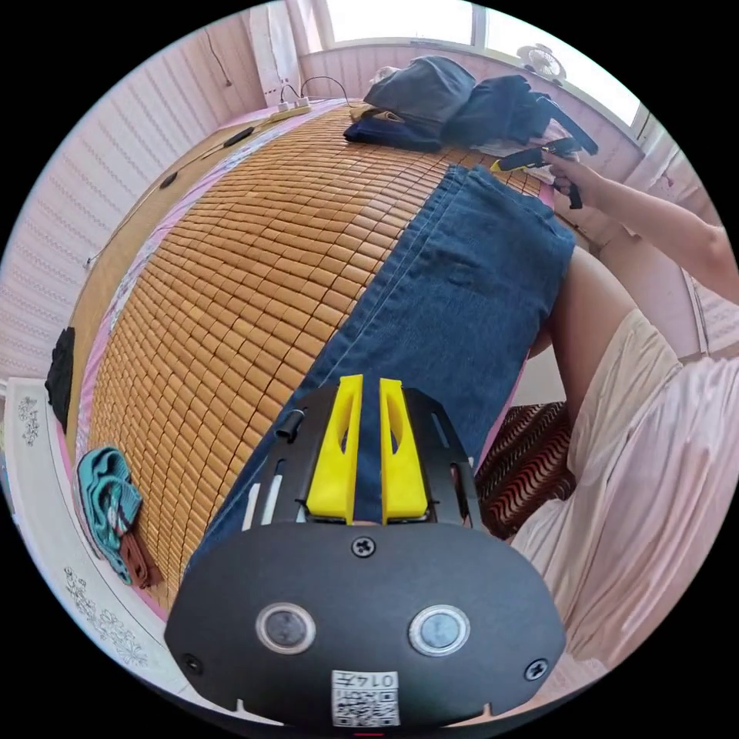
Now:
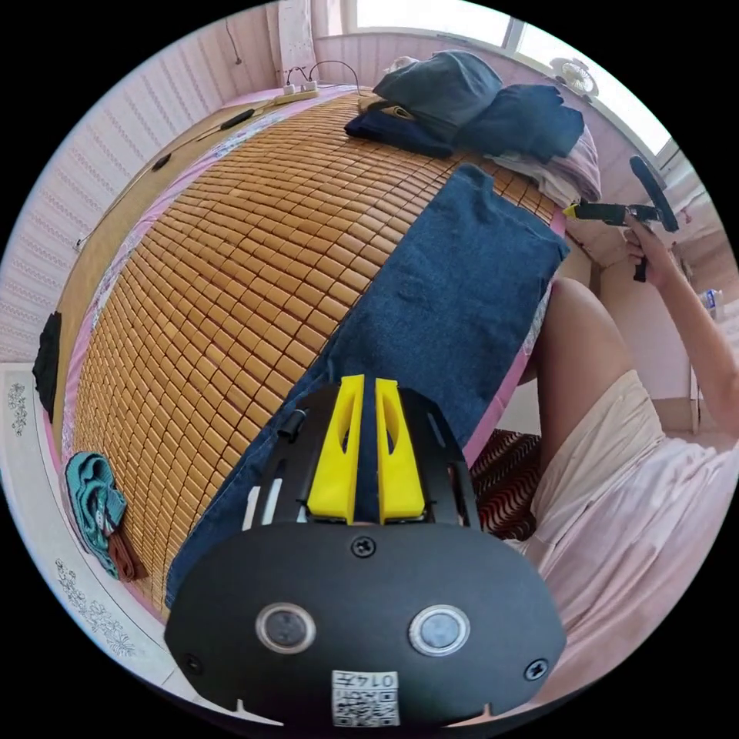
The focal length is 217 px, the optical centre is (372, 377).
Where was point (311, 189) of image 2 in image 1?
[322, 185]
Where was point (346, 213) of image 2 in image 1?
[356, 200]
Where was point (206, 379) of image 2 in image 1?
[233, 351]
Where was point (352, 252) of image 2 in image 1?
[367, 229]
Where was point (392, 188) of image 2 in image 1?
[394, 179]
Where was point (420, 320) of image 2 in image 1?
[436, 277]
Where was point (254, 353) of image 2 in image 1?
[281, 320]
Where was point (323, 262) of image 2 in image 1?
[342, 239]
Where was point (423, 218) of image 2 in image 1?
[424, 201]
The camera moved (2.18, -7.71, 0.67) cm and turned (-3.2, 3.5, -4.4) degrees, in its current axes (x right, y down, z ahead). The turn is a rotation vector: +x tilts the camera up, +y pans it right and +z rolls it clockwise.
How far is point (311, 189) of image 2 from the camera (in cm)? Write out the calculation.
In image 1: (322, 185)
Lens distortion: too large to triangulate
Depth by eye ≈ 30.8 cm
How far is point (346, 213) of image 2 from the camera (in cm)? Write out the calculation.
In image 1: (356, 200)
Lens distortion: too large to triangulate
Depth by eye ≈ 29.7 cm
